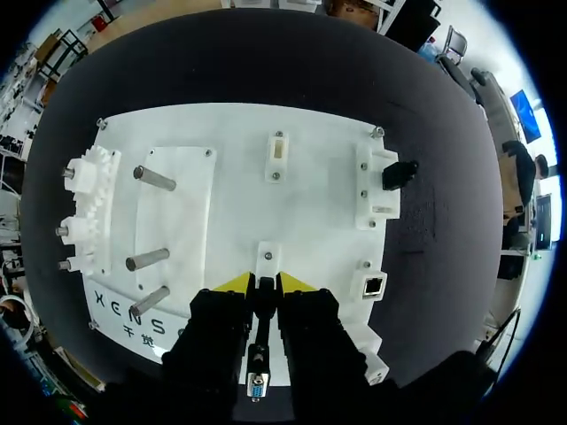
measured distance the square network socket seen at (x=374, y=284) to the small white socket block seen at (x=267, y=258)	8.0 cm
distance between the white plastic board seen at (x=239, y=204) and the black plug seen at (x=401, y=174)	10.8 cm
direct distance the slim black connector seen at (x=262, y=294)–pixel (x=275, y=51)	22.2 cm
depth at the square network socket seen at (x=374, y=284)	11.2 cm
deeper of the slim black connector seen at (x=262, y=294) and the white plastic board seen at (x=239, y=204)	the white plastic board
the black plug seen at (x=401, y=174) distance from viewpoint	9.2 cm
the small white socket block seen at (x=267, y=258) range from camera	12.7 cm
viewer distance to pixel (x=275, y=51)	15.0 cm
